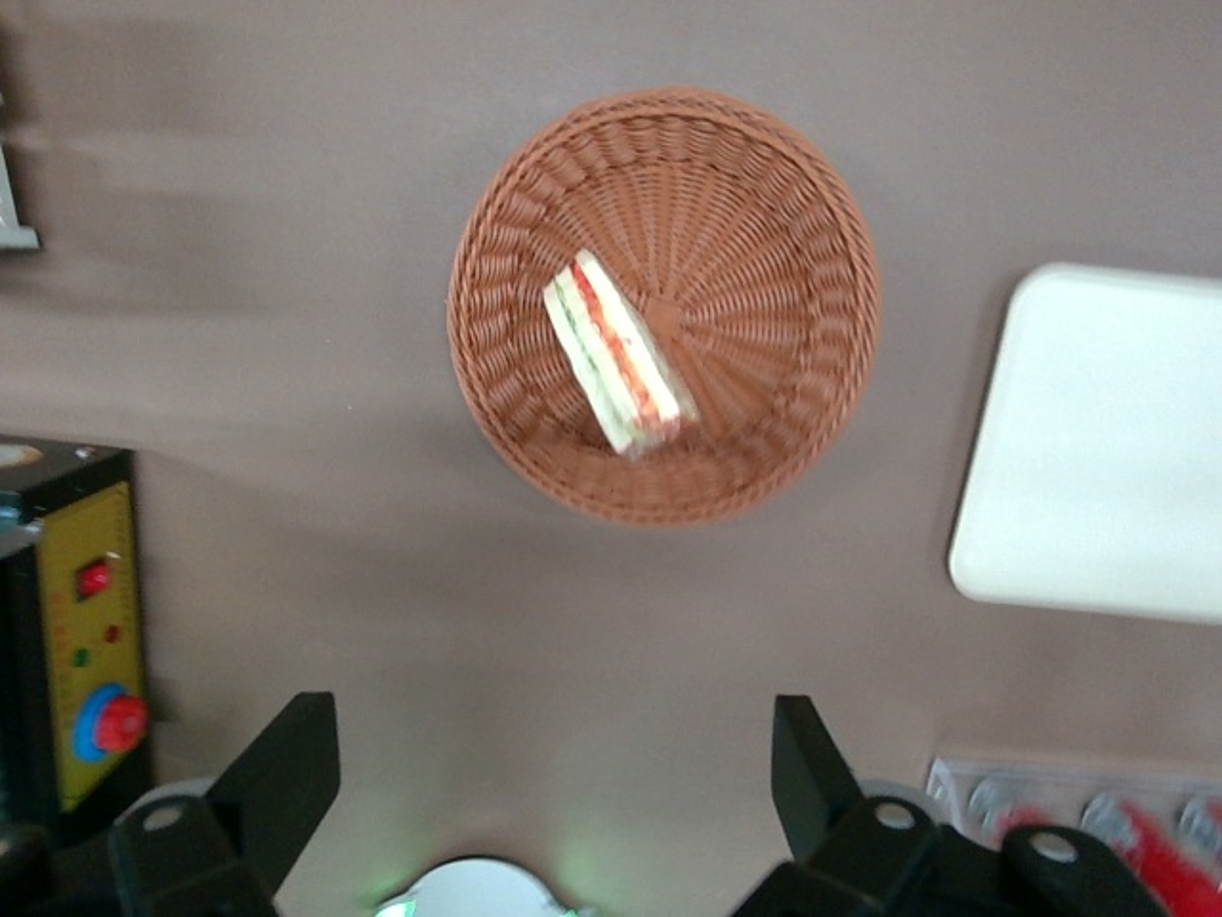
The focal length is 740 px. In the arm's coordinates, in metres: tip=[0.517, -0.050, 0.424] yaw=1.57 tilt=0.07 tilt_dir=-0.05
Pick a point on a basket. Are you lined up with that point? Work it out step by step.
Basket: at (766, 249)
Going straight down, the gripper lands at: (598, 405)
Offset right in the picture ≈ 0.124 m
Offset up in the picture ≈ 0.114 m
Picture right, in the arm's axes = (cos(yaw), sin(yaw)) = (cos(1.57), sin(1.57)) = (0.001, 1.000)
Picture up, in the arm's axes = (-sin(yaw), cos(yaw)) = (-1.000, 0.001)
Move = offset right * picture right + offset up * picture up = 0.124 * (0.001, 1.000) + 0.114 * (-1.000, 0.001) = (-0.114, 0.124) m
Goal = tip + move = (0.517, -0.050) + (-0.114, 0.124) = (0.403, 0.074) m
Distance to move = sqrt((-0.114)^2 + 0.124^2) = 0.168 m
Lined up (within 0.02 m)? 0.168 >= 0.02, so no
